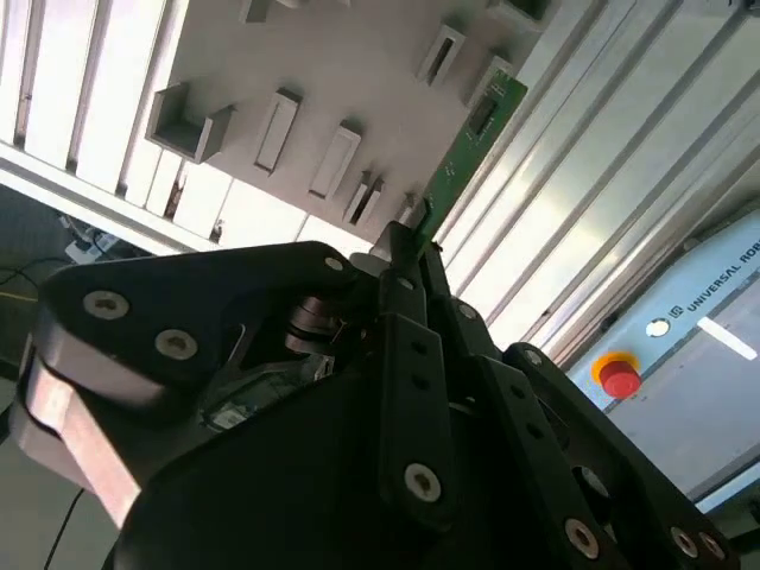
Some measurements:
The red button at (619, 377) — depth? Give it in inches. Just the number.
14.5

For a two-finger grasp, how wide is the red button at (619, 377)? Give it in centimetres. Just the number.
2.7

